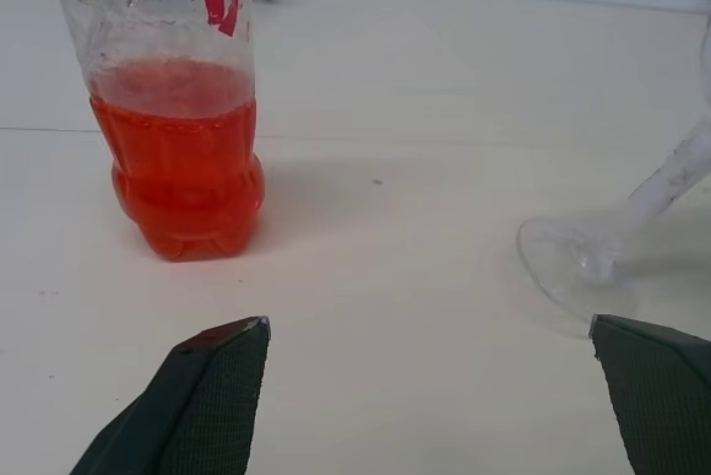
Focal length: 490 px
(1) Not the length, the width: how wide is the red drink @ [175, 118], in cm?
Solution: Looks like 5.4 centimeters.
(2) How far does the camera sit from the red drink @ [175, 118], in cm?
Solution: It's about 17.0 centimeters away.
